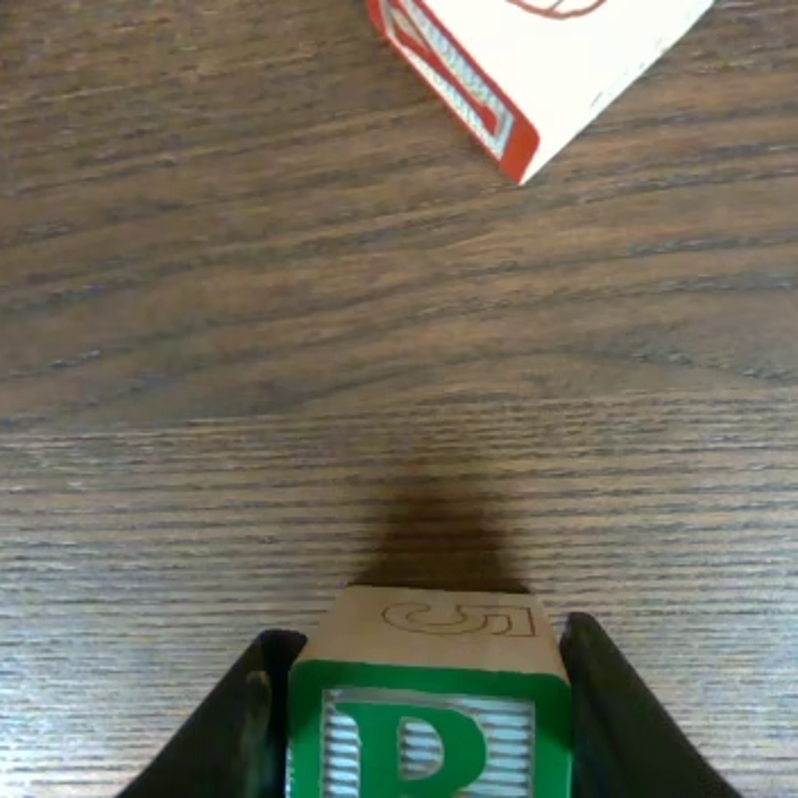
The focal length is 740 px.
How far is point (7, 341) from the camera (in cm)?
11.2
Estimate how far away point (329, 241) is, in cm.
10.7
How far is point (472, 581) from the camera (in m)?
0.11
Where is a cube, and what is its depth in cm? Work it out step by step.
Pixel: (425, 683)
Edges: (289, 701), (570, 701)
Size in pixels = 570 - 289 = 281 px
Real size ≈ 2.9 cm
Depth = focal length * real size / size in pixels = 740 * 2.9 / 281 = 7.6 cm
